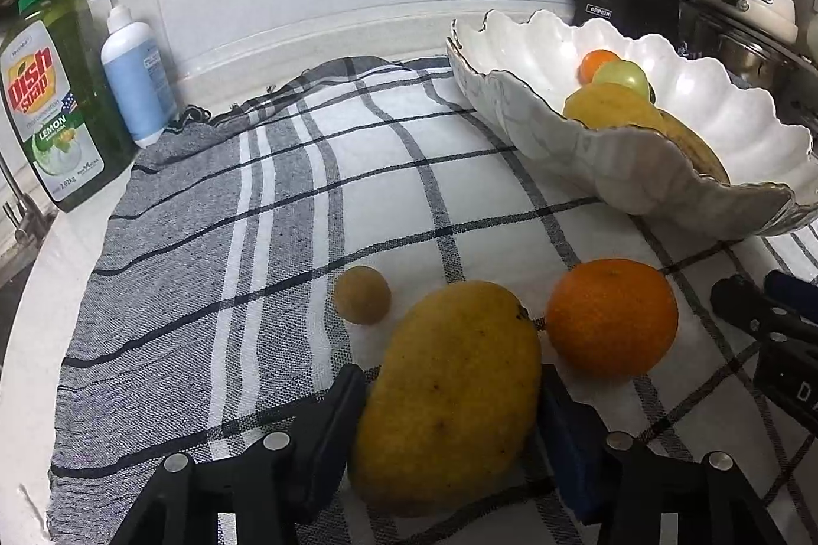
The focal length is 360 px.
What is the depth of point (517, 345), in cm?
9.8
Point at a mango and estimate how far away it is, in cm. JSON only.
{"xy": [449, 414], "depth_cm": 8.6}
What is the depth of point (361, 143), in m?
0.228
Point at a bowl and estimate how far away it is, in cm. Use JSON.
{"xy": [544, 46], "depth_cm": 27.0}
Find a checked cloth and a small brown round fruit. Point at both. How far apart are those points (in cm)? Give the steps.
Checked cloth: pixel (209, 324), depth: about 13.9 cm
Small brown round fruit: pixel (361, 291), depth: about 13.1 cm
Gap in the image plane: about 7.8 cm
Depth gap = 13.9 - 13.1 = 0.8 cm
Straight-line distance = sqrt(gap in the image plane^2 + depth gap^2) = sqrt(7.8^2 + 0.8^2) = 7.8 cm
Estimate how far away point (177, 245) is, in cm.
17.0
